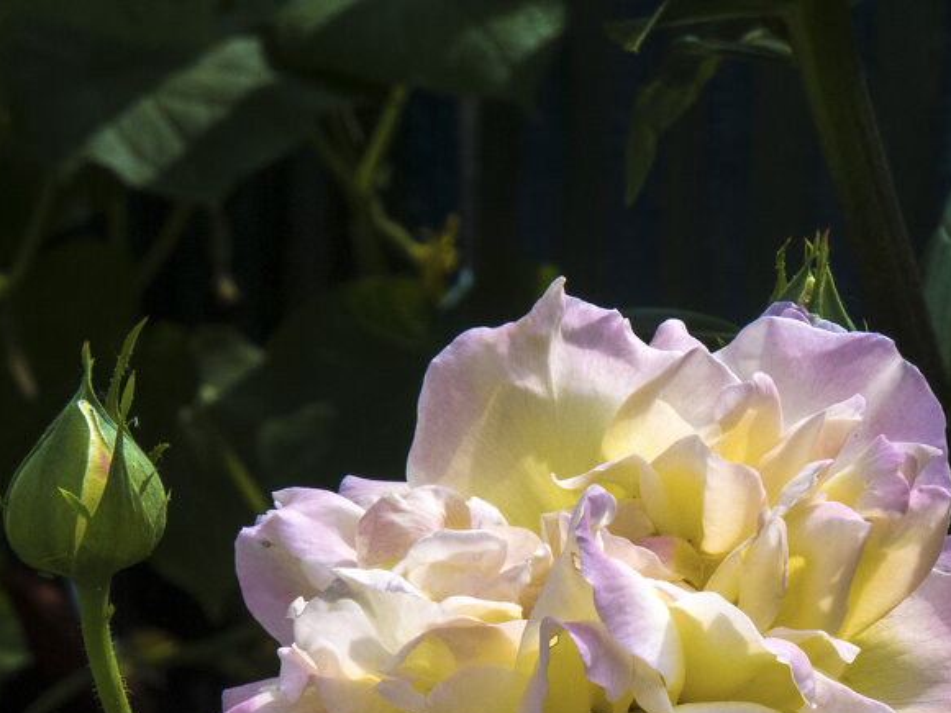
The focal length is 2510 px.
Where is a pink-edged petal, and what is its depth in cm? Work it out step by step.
Pixel: (551, 404)
Opposite edges: (415, 441), (712, 361)
Span in the image = √((712 - 415)² + (441 - 361)²) = 308 px
True span ≈ 4.3 cm
Depth = focal length · true span / span in the image = 2510 · 4.3 / 308 = 35.0 cm
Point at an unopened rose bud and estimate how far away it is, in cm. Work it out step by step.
Pixel: (84, 494)
Opposite edges: (79, 576), (89, 353)
Span in the image = √((89 - 79)² + (576 - 353)²) = 223 px
True span ≈ 2.9 cm
Depth = focal length · true span / span in the image = 2510 · 2.9 / 223 = 32.6 cm
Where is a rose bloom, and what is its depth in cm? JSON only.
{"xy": [627, 667], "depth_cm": 31.4}
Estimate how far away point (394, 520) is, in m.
0.335
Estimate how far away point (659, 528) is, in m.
0.341
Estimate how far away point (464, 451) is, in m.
0.350
